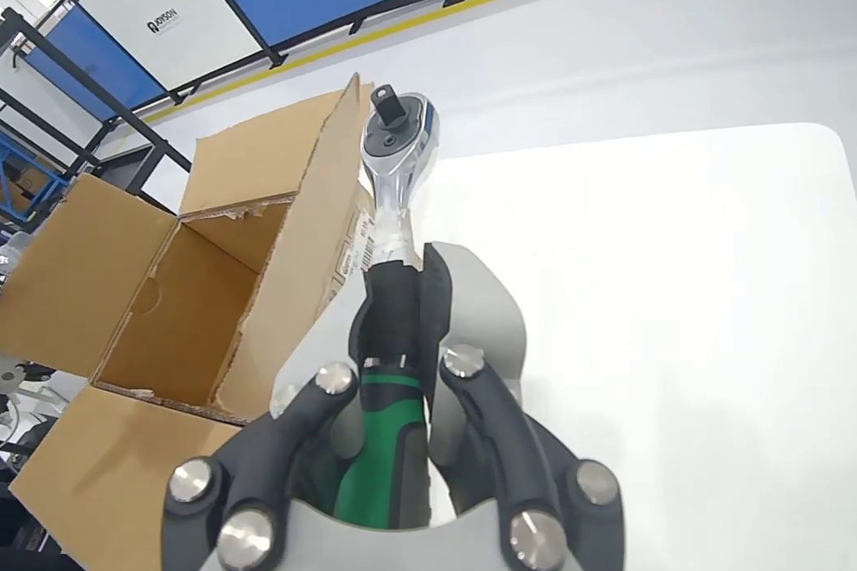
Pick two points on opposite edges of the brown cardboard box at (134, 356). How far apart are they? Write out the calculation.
True size ≈ 44.5 cm
Opposite edges: (43, 524), (267, 114)
Size in pixels = √((267 - 43)² + (524 - 114)²) = 467 px
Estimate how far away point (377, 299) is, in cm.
12.1
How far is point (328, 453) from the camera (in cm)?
8.3
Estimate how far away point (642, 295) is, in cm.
35.8
